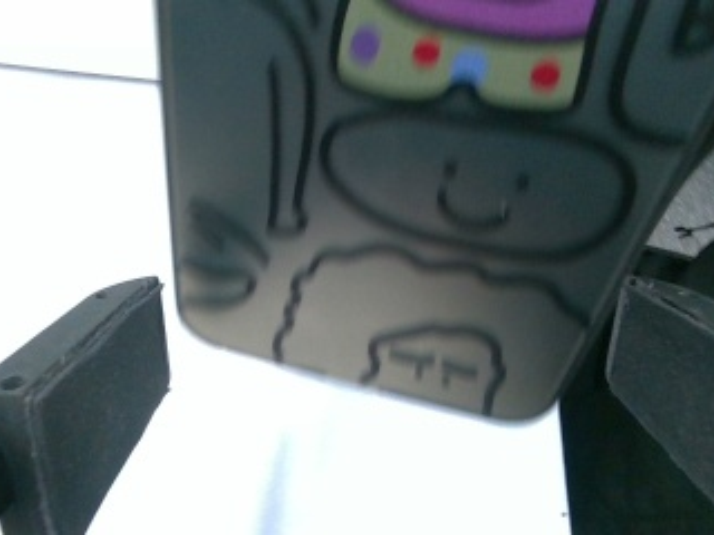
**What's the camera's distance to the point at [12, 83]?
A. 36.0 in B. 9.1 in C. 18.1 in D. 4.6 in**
B

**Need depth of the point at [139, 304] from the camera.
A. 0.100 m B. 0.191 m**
A

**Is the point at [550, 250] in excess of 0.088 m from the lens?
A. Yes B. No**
B

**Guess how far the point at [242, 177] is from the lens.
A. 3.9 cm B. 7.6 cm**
B

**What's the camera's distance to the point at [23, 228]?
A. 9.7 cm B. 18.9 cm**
B

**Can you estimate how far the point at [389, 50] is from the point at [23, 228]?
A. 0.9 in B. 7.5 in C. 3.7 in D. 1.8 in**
B

